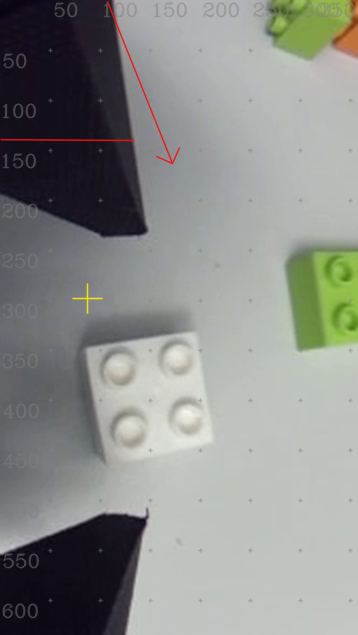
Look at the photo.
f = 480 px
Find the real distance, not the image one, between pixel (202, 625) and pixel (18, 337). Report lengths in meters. roughly 0.111 m
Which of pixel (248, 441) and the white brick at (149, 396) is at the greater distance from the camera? pixel (248, 441)
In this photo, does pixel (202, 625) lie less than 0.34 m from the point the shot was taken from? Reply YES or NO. YES
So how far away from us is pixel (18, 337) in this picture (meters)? roughly 0.136 m
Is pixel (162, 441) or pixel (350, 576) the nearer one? pixel (162, 441)
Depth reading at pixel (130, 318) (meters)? roughly 0.147 m
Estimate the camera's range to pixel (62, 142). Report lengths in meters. roughly 0.077 m
